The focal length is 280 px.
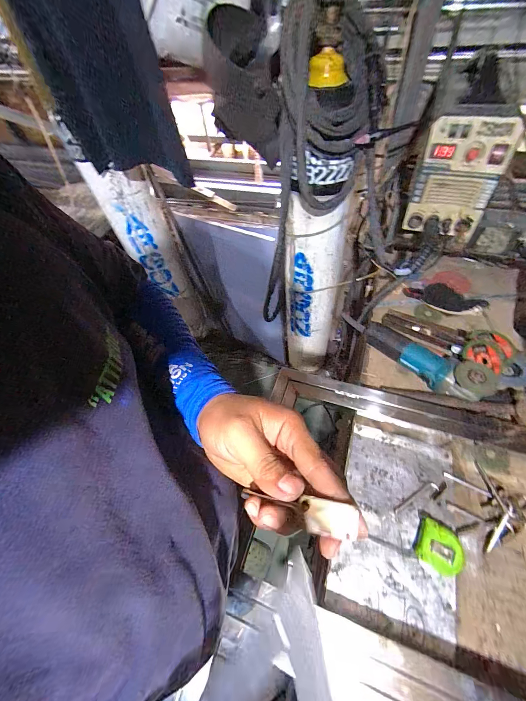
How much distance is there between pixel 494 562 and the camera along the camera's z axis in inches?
18.42

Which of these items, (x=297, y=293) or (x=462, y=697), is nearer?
(x=462, y=697)

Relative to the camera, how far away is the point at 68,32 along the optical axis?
67.4cm

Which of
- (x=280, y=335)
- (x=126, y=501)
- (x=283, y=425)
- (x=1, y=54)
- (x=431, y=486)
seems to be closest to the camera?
(x=126, y=501)

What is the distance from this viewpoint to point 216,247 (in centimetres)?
129.8

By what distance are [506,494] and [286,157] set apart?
0.89 metres

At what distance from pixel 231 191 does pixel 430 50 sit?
1001 mm

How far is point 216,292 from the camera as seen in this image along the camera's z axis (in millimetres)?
1539

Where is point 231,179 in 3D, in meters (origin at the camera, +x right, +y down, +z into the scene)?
(-0.165, -0.935, 1.496)

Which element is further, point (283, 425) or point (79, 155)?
point (79, 155)

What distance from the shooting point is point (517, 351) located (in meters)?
0.65

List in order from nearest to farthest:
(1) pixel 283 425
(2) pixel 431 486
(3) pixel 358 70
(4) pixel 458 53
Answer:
(1) pixel 283 425
(2) pixel 431 486
(3) pixel 358 70
(4) pixel 458 53

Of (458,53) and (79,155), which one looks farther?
(79,155)

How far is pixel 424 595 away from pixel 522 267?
84.6 centimetres

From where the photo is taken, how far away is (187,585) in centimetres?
26.0

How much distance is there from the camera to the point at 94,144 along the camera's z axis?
0.88 meters

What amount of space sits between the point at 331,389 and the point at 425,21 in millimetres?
971

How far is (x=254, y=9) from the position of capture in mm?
555

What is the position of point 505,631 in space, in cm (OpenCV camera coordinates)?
(35.3, 40.5, 42.1)

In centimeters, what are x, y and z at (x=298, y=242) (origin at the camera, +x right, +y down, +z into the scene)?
(12.0, -35.7, 90.5)

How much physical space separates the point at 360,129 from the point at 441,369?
1.891 ft

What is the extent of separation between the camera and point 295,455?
222mm

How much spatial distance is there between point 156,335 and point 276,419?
0.602 ft
